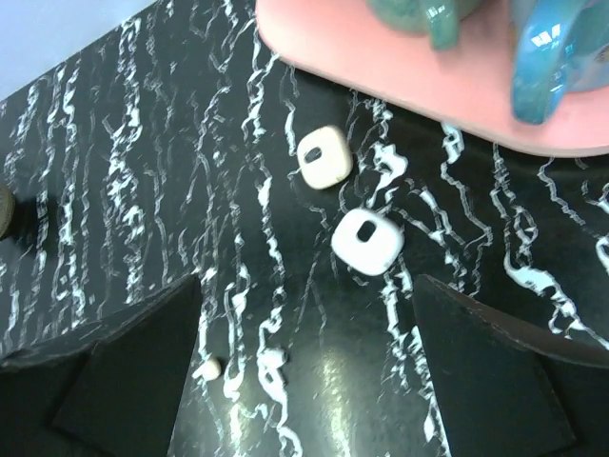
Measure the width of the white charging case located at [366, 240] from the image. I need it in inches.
2.1 inches
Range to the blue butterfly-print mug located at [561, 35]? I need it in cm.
16.2 centimetres
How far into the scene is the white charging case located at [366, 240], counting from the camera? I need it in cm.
28.8 centimetres
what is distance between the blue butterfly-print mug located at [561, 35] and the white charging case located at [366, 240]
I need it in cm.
17.0 centimetres
